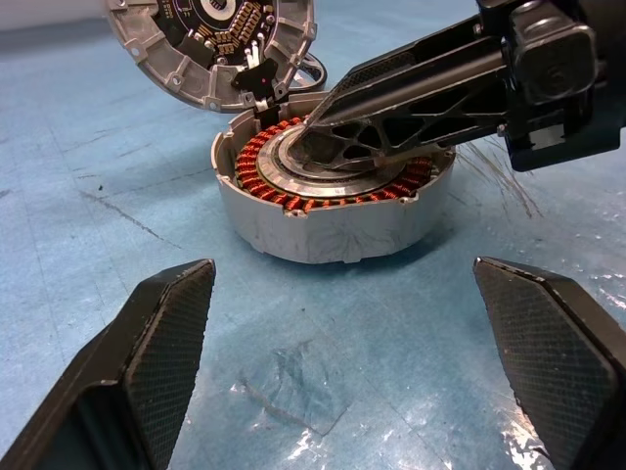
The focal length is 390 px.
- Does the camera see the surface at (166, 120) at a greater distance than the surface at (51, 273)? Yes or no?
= yes
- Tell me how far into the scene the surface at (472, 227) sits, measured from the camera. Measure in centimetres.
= 15.9
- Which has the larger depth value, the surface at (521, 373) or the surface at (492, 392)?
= surface at (492, 392)
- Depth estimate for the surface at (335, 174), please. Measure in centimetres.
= 14.2
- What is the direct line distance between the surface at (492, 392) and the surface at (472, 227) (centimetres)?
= 7.2
